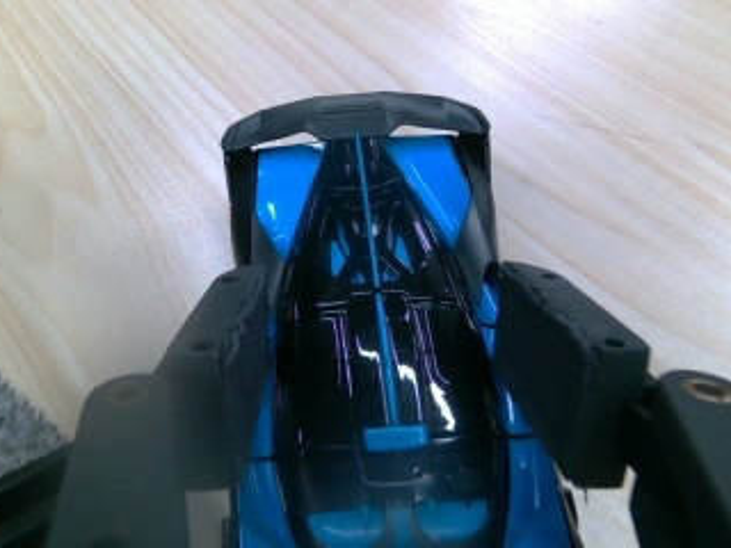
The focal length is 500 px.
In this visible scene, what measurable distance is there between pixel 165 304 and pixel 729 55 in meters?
0.22

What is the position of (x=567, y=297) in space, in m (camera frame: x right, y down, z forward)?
(0.031, 0.004, 0.079)

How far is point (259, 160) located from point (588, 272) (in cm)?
9.8

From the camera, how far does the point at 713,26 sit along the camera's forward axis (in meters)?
0.20

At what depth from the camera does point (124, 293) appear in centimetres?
13.9

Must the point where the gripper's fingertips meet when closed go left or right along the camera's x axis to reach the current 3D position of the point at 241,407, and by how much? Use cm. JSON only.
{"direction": "left", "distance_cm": 2.1}

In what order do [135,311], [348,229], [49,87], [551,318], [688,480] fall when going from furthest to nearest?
[49,87], [135,311], [348,229], [551,318], [688,480]

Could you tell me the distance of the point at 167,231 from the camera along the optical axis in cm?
15.0

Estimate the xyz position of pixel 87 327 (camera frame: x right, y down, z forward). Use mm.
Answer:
(-77, 15, 134)

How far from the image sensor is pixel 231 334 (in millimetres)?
71

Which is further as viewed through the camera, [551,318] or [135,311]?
[135,311]

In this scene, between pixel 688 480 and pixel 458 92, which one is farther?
pixel 458 92

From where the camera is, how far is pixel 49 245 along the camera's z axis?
14.7 centimetres

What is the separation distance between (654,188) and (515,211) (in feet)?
0.15

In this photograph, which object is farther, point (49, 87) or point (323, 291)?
point (49, 87)

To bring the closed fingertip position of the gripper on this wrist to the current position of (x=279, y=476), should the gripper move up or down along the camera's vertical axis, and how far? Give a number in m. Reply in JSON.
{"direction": "down", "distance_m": 0.027}

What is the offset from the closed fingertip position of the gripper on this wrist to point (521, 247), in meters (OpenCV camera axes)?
(0.043, -0.014, 0.036)

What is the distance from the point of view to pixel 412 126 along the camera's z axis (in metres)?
0.12

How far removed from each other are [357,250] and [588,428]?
1.97 inches

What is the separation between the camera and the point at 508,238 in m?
0.15

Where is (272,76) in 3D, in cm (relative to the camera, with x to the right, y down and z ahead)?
(-3.5, -7.4, 18.3)

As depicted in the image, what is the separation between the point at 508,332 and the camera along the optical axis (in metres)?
0.09

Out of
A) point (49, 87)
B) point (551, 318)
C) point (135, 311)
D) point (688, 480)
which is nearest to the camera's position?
point (688, 480)

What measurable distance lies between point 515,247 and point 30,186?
0.513ft

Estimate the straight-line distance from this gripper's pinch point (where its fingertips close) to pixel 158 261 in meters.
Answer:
0.07

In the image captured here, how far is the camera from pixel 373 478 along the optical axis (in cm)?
8.0

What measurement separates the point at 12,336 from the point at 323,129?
10.4 centimetres
